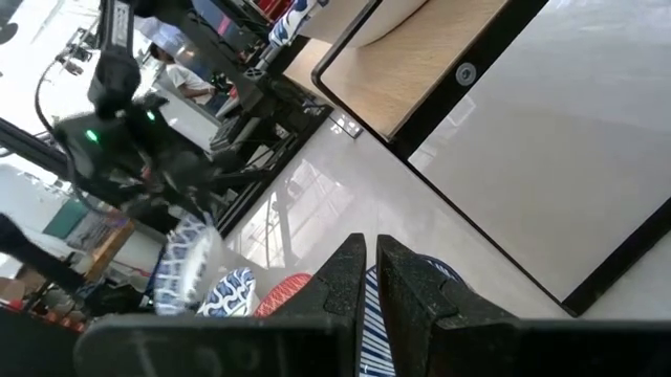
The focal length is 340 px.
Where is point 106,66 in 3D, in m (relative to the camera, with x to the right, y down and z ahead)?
(-0.299, -0.159, 0.433)

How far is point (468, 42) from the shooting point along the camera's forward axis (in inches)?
4.47

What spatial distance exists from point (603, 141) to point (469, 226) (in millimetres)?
104

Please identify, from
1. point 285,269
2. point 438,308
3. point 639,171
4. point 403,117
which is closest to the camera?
point 438,308

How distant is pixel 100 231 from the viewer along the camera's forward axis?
7.098 feet

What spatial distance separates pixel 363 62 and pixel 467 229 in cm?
15.8

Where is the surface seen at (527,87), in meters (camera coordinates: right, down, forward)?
(0.171, -0.093, 0.305)

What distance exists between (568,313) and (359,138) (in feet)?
1.233

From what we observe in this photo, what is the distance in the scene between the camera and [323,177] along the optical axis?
533 mm

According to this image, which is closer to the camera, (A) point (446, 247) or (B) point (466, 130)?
(A) point (446, 247)

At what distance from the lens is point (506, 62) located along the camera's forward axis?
0.349 m

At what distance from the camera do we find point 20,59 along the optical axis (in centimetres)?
286.5

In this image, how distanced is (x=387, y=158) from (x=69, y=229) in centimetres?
244.5

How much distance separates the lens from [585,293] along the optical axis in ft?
0.597

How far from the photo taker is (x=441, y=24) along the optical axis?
0.136 meters

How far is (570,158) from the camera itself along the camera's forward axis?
234 millimetres

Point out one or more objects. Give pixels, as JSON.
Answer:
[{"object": "bowl", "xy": [180, 266]}]

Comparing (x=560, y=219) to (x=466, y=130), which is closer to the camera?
(x=560, y=219)
